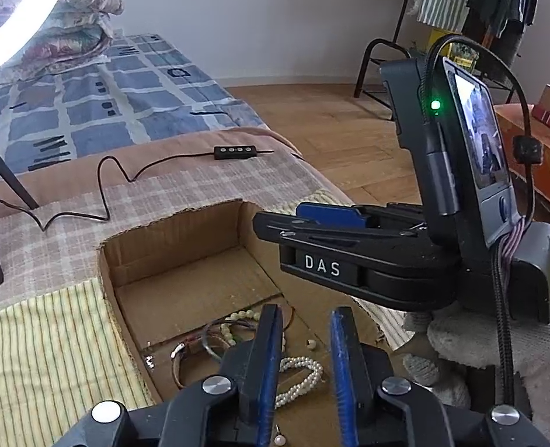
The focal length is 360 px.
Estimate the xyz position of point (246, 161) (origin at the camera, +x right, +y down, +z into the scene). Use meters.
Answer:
(-0.046, -0.096, 0.555)

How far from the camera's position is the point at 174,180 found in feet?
1.620

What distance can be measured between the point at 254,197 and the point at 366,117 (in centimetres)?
140.2

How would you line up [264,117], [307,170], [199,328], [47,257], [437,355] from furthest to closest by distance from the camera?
1. [264,117]
2. [307,170]
3. [47,257]
4. [199,328]
5. [437,355]

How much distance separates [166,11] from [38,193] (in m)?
1.281

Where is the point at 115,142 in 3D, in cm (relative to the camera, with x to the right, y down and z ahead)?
(-28.7, -14.3, 58.7)

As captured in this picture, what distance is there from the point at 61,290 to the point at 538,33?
10.977ft

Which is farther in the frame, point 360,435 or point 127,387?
point 127,387

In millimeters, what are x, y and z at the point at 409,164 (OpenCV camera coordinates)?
(547, -243, 1386)

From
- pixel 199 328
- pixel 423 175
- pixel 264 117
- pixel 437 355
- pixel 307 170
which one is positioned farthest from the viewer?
pixel 264 117

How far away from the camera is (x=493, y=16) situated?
1.552 meters

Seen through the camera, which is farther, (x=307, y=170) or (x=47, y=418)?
(x=307, y=170)

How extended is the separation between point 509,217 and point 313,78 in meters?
2.042

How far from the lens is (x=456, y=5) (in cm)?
159.0

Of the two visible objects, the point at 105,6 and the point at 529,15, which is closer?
the point at 105,6

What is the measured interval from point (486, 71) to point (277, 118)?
1572 mm

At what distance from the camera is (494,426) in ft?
0.171

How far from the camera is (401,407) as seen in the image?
0.212ft

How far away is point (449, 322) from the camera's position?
13.7 cm

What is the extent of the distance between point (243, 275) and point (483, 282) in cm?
27.7

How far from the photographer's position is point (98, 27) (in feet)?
2.814

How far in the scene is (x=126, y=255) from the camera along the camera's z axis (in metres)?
0.323

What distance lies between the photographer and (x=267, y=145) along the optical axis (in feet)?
2.030
